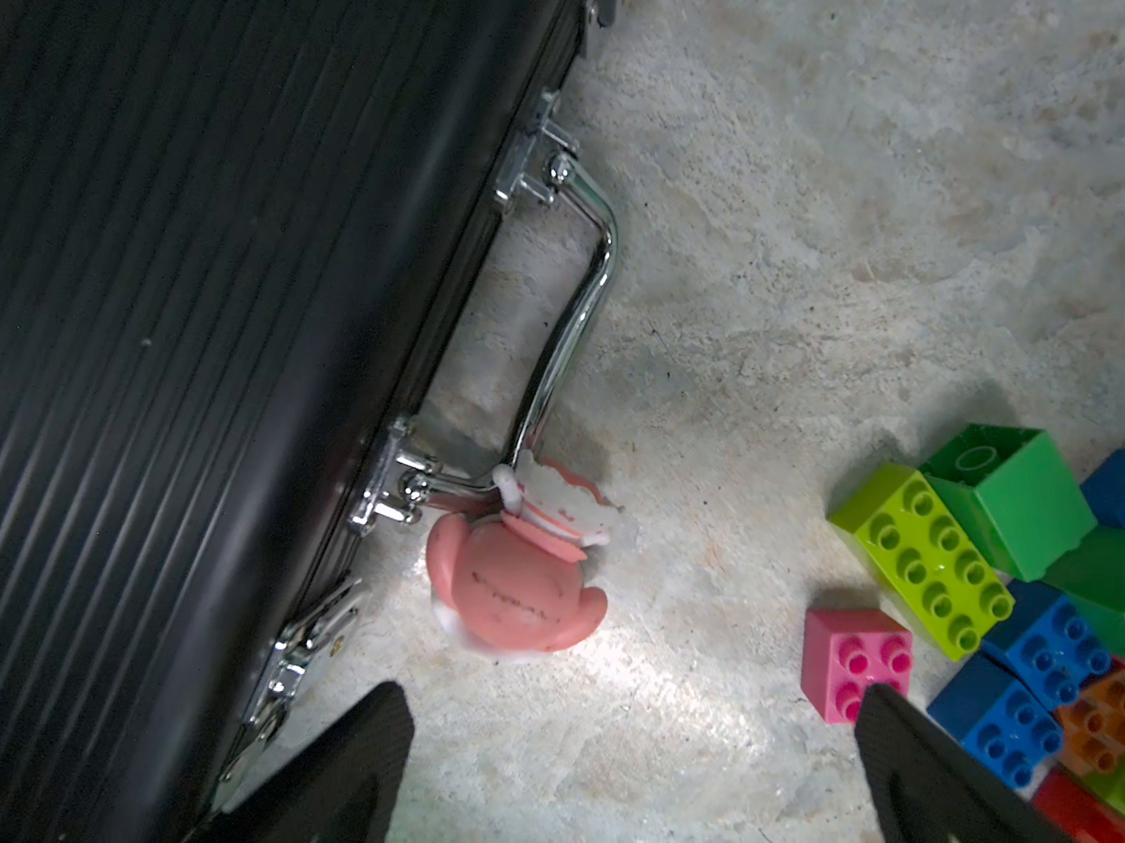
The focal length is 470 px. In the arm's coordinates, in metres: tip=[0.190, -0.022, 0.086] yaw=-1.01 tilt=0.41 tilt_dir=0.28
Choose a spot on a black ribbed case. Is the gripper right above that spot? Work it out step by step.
Black ribbed case: at (184, 291)
Spot straight below the gripper: (607, 559)
Offset right in the image ~ -0.089 m
Offset up in the image ~ 0.076 m
Image right, in the arm's axes = (cos(yaw), sin(yaw)) = (cos(-1.01), sin(-1.01)) = (0.532, -0.847)
Image up, in the arm's axes = (-sin(yaw), cos(yaw)) = (0.847, 0.532)
Move = offset right * image right + offset up * image up = -0.089 * (0.532, -0.847) + 0.076 * (0.847, 0.532) = (0.017, 0.116) m
Goal = tip + move = (0.190, -0.022) + (0.017, 0.116) = (0.207, 0.094) m
Distance to move = sqrt(0.017**2 + 0.116**2) = 0.117 m
Lined up (within 0.02 m)? 0.117 >= 0.02, so no
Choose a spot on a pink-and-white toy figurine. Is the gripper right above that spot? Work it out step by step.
Pink-and-white toy figurine: at (512, 577)
Spot straight below the gripper: (607, 559)
Offset right in the image ~ -0.029 m
Offset up in the image ~ 0.008 m (measured in the arm's xy plane; from this camera angle, the point appears below the landing spot)
Image right, in the arm's axes = (cos(yaw), sin(yaw)) = (cos(-1.01), sin(-1.01)) = (0.532, -0.847)
Image up, in the arm's axes = (-sin(yaw), cos(yaw)) = (0.847, 0.532)
Move = offset right * image right + offset up * image up = -0.029 * (0.532, -0.847) + 0.008 * (0.847, 0.532) = (-0.009, 0.029) m
Goal = tip + move = (0.190, -0.022) + (-0.009, 0.029) = (0.181, 0.007) m
Distance to move = sqrt((-0.009)**2 + 0.029**2) = 0.030 m
Lined up (within 0.02 m)? 0.030 >= 0.02, so no
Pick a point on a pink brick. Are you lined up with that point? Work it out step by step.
Pink brick: at (854, 661)
Spot straight below the gripper: (607, 559)
Offset right in the image ~ 0.085 m
Offset up in the image ~ -0.032 m
Image right, in the arm's axes = (cos(yaw), sin(yaw)) = (cos(-1.01), sin(-1.01)) = (0.532, -0.847)
Image up, in the arm's axes = (-sin(yaw), cos(yaw)) = (0.847, 0.532)
Move = offset right * image right + offset up * image up = 0.085 * (0.532, -0.847) + (-0.032) * (0.847, 0.532) = (0.018, -0.089) m
Goal = tip + move = (0.190, -0.022) + (0.018, -0.089) = (0.208, -0.111) m
Distance to move = sqrt(0.018**2 + (-0.089)**2) = 0.091 m
Lined up (within 0.02 m)? 0.091 >= 0.02, so no
